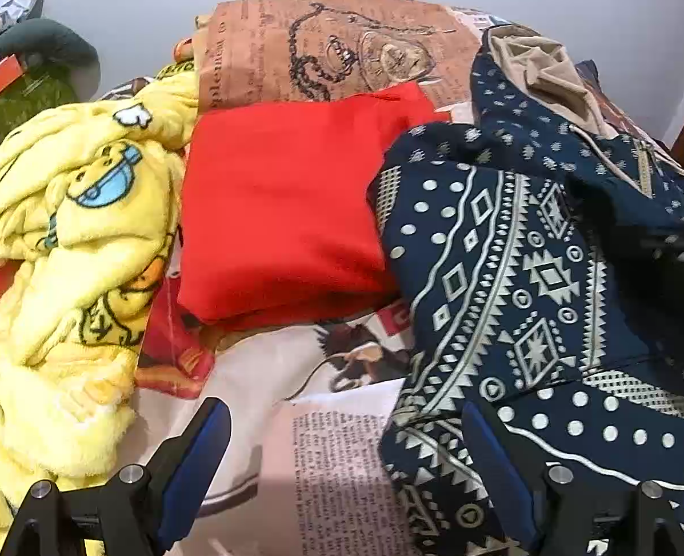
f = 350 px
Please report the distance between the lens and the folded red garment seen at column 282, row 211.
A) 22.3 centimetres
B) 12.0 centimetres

A)

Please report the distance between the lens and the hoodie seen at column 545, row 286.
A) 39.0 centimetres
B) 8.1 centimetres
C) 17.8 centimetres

C)

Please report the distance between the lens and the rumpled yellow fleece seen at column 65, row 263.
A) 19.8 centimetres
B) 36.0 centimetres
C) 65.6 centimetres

A)

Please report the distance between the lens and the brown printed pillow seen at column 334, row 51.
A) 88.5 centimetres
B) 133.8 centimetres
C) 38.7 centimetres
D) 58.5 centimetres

C)

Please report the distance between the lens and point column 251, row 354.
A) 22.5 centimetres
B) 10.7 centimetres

A)

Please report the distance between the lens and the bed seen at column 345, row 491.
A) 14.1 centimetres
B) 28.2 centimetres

A)

